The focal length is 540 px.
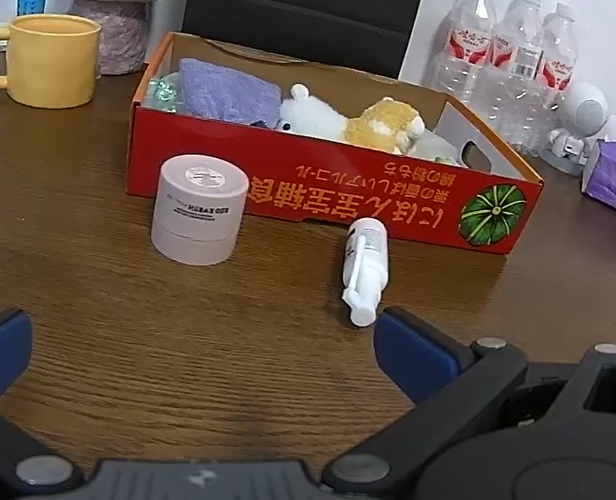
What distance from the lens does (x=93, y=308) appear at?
0.905ft

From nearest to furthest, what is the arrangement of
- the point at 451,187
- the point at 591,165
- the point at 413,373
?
1. the point at 413,373
2. the point at 451,187
3. the point at 591,165

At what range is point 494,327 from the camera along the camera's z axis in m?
0.364

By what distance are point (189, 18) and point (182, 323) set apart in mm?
391

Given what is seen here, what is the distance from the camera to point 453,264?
1.380 feet

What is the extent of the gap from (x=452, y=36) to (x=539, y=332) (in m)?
0.439

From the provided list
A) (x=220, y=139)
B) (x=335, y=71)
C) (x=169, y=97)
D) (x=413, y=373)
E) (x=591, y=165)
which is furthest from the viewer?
(x=591, y=165)

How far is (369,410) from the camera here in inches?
10.74

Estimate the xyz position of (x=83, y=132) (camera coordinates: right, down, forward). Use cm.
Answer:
(-20.0, -10.4, 44.5)

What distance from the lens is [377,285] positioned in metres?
0.331

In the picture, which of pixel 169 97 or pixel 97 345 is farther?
pixel 169 97

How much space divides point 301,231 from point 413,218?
9.0 centimetres

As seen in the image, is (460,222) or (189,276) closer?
(189,276)

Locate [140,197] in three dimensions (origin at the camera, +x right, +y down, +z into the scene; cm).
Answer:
(-12.2, -3.8, 38.1)

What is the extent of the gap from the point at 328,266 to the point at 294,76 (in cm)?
27.9

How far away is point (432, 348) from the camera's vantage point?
0.117 meters

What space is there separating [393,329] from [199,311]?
0.605ft

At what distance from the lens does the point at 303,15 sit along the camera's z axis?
553mm

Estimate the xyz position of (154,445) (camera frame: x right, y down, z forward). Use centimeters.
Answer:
(-6.3, 8.7, 21.9)

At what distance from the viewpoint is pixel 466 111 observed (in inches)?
22.17

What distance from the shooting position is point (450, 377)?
0.108 m

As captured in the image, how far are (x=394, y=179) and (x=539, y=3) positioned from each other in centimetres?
46.0

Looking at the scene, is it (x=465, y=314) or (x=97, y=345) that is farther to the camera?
(x=465, y=314)
